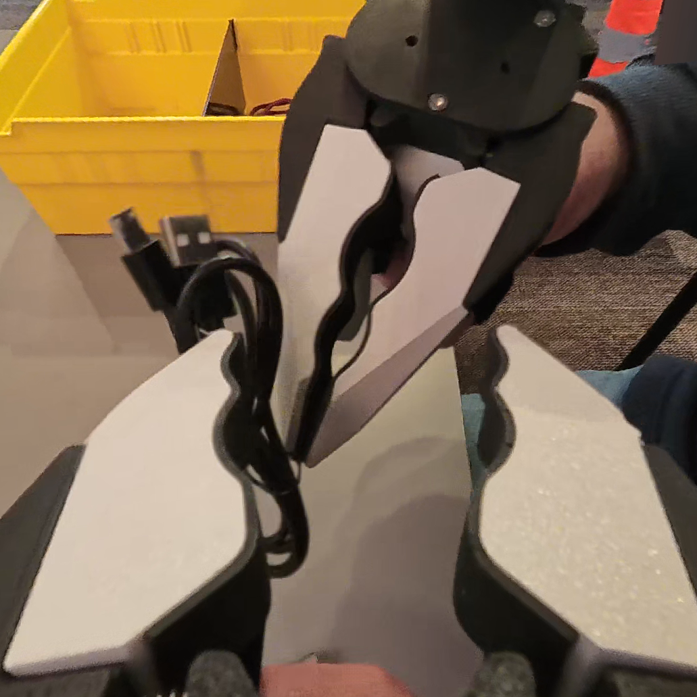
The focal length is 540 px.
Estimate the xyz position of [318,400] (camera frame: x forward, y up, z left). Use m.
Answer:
(0.159, -0.016, 0.009)

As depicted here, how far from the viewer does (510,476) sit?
0.08 m

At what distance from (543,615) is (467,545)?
0.01 m

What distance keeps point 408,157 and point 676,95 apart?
149 mm

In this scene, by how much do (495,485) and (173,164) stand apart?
36.4 cm

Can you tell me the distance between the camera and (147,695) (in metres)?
0.06

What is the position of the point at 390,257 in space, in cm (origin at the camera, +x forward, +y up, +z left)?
(20.4, 3.3, -1.6)

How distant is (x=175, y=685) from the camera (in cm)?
6.6

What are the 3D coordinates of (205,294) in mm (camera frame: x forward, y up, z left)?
(136, 12, 35)

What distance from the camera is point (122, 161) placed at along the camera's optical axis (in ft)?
1.25

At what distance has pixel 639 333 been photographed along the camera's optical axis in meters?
1.25

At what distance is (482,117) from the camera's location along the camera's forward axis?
0.16m

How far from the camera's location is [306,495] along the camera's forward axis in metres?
0.30

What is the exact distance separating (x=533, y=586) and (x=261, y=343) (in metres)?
0.10

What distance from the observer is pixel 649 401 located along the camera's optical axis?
352mm

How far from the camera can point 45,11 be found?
45.9 cm
